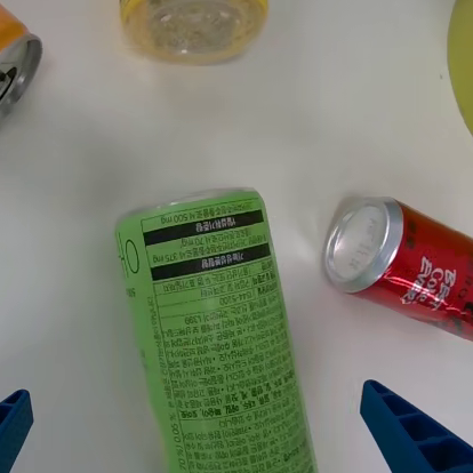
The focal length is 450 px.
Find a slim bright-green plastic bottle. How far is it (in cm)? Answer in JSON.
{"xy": [227, 403], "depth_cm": 16.0}
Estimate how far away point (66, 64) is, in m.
0.206
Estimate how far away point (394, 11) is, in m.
0.274
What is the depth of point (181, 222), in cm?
15.7
